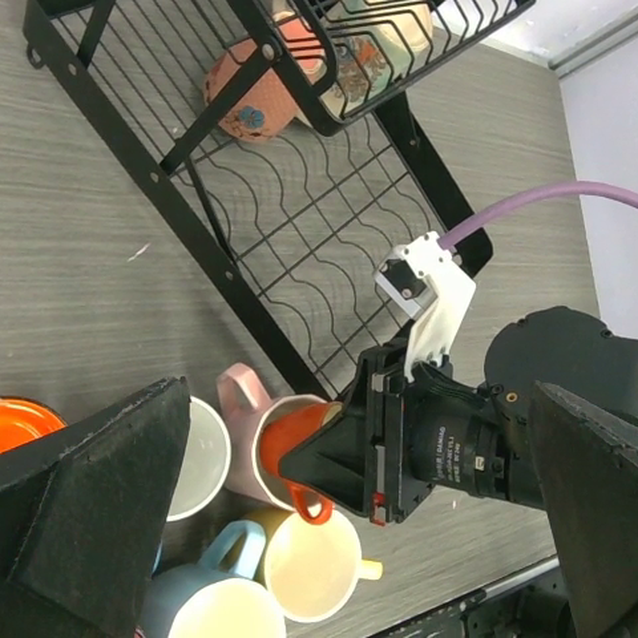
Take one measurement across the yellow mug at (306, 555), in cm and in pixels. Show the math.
Real size ≈ 9.2 cm
Edge pixels: (271, 508), (344, 604)
Size in the image = √((344 − 271)² + (604 − 508)²) = 121 px
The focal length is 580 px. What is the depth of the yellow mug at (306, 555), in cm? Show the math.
Distance = focal length × real size / size in the image = 580 × 9.2 / 121 = 44.1 cm
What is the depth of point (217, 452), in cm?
39.4
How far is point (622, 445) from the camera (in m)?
0.096
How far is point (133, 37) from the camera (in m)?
0.509
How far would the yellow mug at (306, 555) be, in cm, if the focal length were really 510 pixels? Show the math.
Distance = focal length × real size / size in the image = 510 × 9.2 / 121 = 38.8 cm
